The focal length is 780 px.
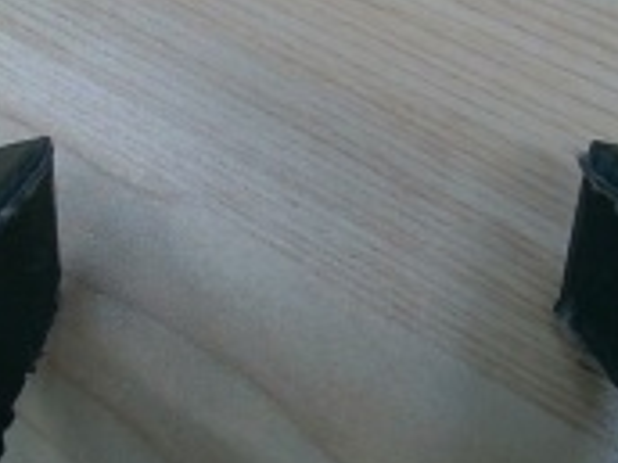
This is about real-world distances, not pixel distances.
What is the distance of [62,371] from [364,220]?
4.7 centimetres

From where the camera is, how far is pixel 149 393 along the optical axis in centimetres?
10.2

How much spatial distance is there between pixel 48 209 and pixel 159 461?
0.117 ft

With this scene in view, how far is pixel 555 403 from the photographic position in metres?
0.106

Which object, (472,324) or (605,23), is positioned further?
(605,23)

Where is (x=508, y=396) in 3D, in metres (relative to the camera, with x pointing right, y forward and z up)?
(0.025, 0.106, -0.021)

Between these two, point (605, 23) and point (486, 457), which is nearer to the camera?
point (486, 457)

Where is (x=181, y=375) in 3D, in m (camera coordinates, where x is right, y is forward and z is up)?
(-0.017, 0.103, -0.019)

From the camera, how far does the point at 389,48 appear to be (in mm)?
127

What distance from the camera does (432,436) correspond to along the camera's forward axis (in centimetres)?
10.3

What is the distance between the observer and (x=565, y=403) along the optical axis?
107mm

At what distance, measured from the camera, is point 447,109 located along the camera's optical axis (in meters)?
0.123

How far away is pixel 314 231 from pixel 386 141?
0.019m

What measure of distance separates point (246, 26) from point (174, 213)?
0.035 m

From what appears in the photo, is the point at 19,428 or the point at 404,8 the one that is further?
the point at 404,8

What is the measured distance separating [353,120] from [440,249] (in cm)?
2.4

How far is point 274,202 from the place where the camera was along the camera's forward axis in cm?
11.4

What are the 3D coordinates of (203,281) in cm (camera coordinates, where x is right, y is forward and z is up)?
(-1.5, 10.9, -0.7)

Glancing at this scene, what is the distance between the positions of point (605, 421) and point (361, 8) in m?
0.072

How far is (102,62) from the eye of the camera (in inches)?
4.77

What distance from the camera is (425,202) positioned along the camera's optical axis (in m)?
0.116
